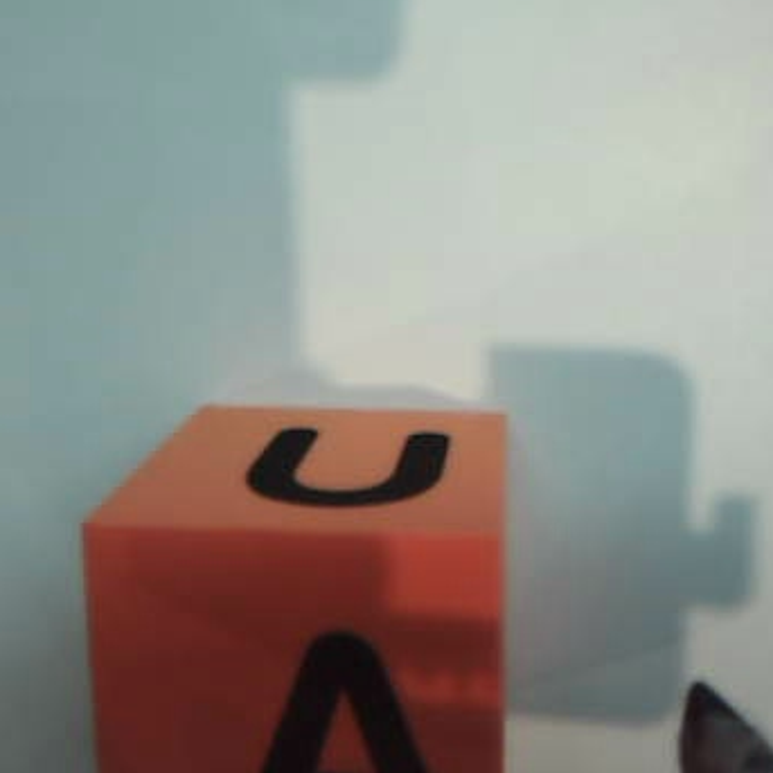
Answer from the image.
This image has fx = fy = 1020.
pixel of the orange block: (298, 632)
